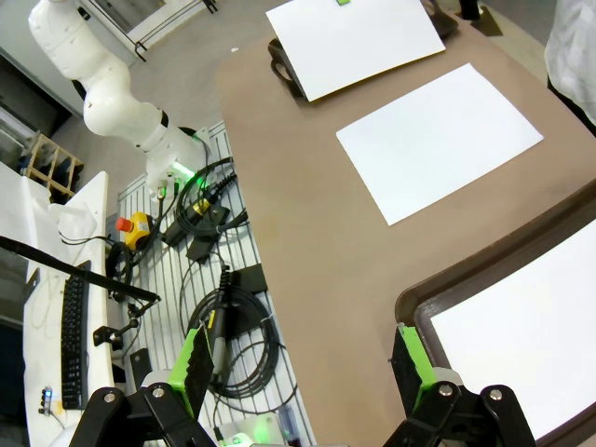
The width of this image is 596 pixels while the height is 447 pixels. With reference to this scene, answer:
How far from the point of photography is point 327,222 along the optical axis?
52.6 centimetres

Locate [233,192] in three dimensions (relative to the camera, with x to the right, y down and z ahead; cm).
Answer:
(-17.0, -10.2, 84.7)

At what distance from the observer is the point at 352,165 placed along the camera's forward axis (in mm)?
549

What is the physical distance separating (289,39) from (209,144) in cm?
45.4

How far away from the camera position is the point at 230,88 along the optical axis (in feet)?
2.607

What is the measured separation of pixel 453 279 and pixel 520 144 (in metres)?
0.250

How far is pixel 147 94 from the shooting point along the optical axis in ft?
9.717

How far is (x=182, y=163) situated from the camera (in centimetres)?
85.5

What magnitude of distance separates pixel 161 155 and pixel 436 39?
713 mm

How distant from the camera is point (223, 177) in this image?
87.9 cm

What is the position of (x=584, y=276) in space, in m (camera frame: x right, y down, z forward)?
(0.371, 0.057, 0.324)

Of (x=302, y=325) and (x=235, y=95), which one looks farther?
(x=235, y=95)

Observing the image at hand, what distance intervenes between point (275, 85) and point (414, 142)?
1.226ft

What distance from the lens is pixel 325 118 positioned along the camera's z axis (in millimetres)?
617

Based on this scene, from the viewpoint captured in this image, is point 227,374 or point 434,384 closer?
point 434,384

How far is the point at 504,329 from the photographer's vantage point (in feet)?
1.158

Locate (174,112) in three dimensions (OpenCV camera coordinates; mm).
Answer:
(-1038, -993, 2541)

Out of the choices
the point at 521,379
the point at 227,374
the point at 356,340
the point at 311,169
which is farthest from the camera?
the point at 227,374

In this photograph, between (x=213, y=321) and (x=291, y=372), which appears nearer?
(x=291, y=372)

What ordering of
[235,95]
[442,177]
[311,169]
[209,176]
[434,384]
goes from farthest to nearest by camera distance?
[209,176]
[235,95]
[311,169]
[442,177]
[434,384]

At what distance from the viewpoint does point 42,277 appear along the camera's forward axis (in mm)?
1017

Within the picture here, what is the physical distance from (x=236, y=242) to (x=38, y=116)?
15.622 ft

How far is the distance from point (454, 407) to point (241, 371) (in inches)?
24.76
